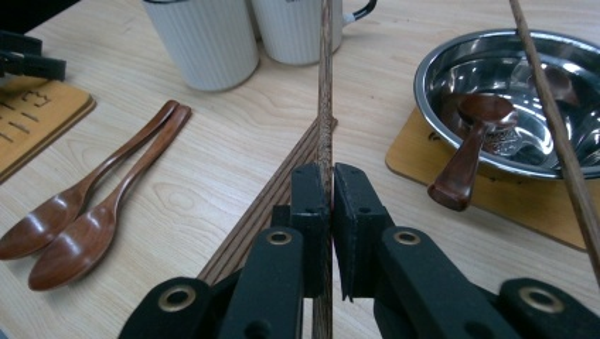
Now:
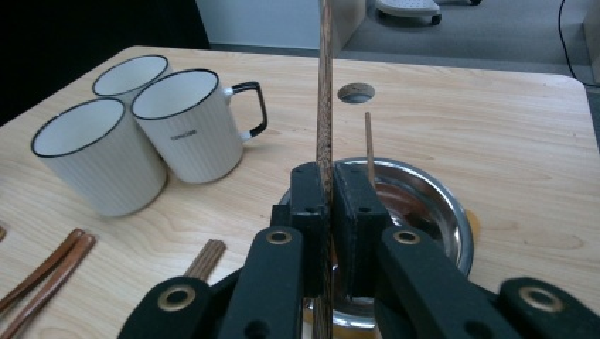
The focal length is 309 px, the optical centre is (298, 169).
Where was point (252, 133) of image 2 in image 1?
[356, 16]
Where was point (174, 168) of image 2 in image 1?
[273, 45]
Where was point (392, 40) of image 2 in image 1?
out of view
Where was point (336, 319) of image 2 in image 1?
[511, 168]
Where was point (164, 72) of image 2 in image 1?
out of view
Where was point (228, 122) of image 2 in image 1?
out of view
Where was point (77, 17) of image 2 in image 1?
out of view
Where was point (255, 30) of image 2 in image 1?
out of view
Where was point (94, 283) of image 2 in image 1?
[198, 149]
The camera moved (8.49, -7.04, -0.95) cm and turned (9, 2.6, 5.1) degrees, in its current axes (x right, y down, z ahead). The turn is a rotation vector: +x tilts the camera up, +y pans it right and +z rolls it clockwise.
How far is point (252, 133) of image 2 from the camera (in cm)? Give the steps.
Match in image 1: (356, 16)
Lens distortion: small
Corrected for the turn = (356, 16) rotated by (-9, -2.6, -5.1) degrees = (328, 70)
Disparity in x = 328 - 252 = 76 px
Pixels from centre = 328 - 298 = 30 px
Depth = (focal length * move right - pixels from centre * move ahead) / disparity = (309 * 8.49 - 30 * (-0.95)) / 76 = (2623.41 - (-28.5)) / 76 = 2651.91 / 76 = 34.9 cm
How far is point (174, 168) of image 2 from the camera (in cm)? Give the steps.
Match in image 1: (273, 45)
Lens distortion: small
Corrected for the turn = (273, 45) rotated by (-9, -2.6, -5.1) degrees = (252, 101)
Disparity in x = 252 - 174 = 78 px
Pixels from centre = 252 - 298 = -46 px
Depth = (focal length * move right - pixels from centre * move ahead) / disparity = (309 * 8.49 - (-46) * (-0.95)) / 78 = (2623.41 - 43.7) / 78 = 2579.71 / 78 = 33.1 cm
